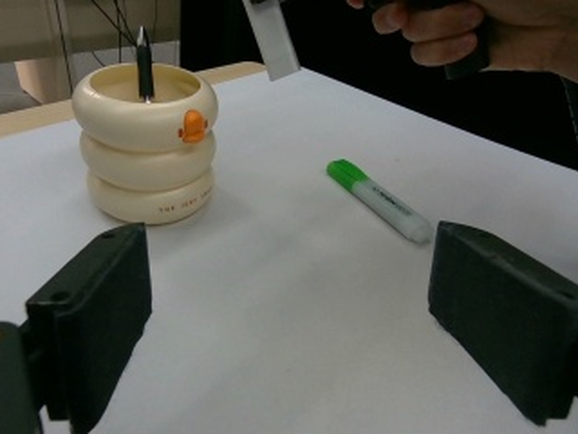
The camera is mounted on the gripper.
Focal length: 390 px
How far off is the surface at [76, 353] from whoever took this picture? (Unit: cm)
6.3
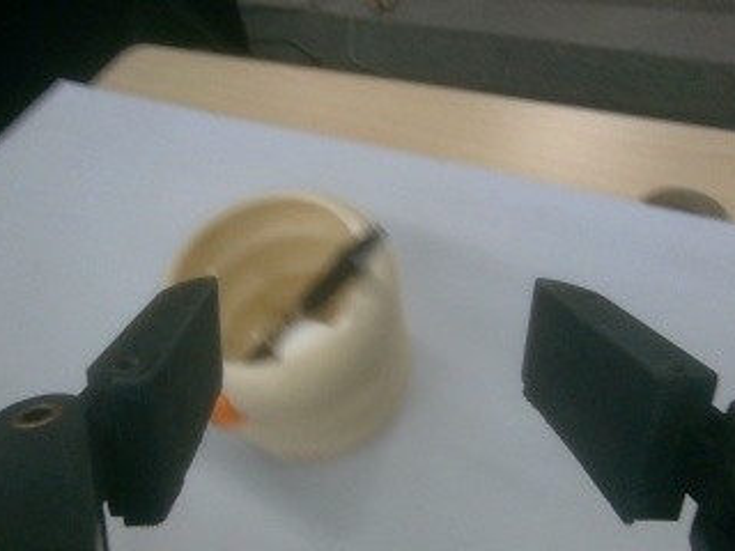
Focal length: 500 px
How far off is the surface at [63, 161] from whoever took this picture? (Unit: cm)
40.8
